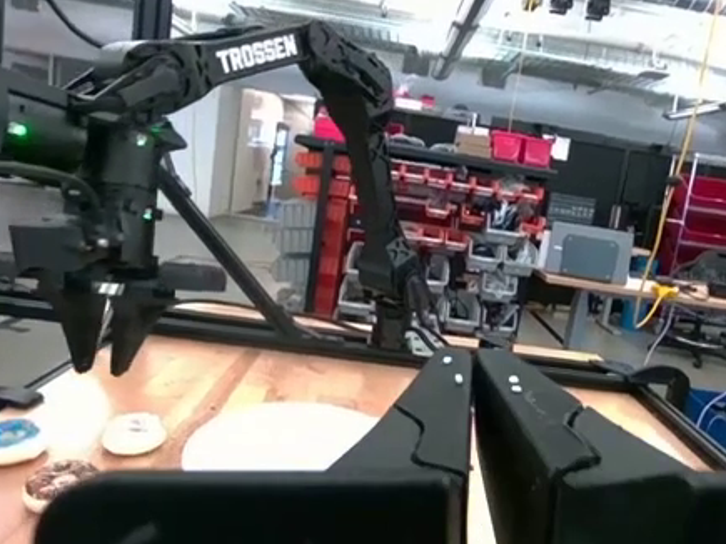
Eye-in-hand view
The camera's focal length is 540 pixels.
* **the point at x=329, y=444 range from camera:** 49.8 centimetres
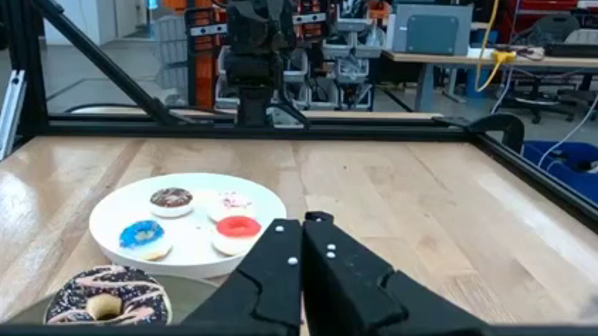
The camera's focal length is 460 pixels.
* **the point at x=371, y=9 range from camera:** 217.7 centimetres
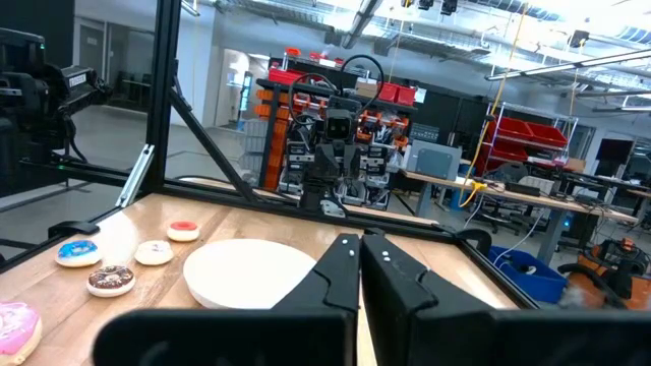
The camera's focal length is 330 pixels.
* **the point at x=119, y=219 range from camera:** 57.7 centimetres
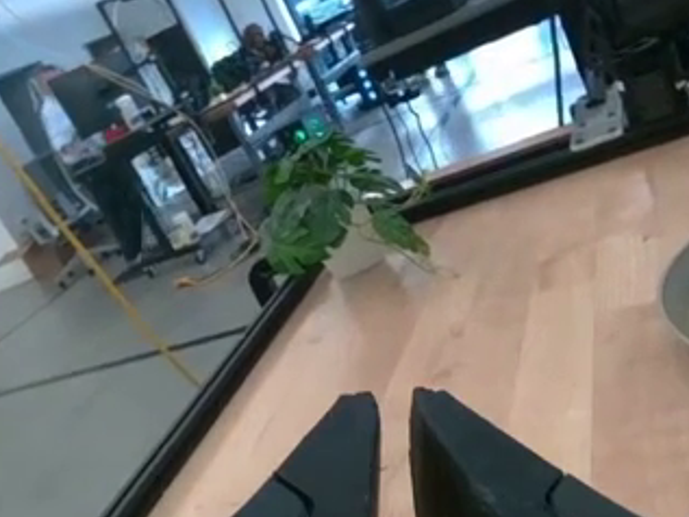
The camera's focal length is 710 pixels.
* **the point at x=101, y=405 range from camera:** 292.7 centimetres
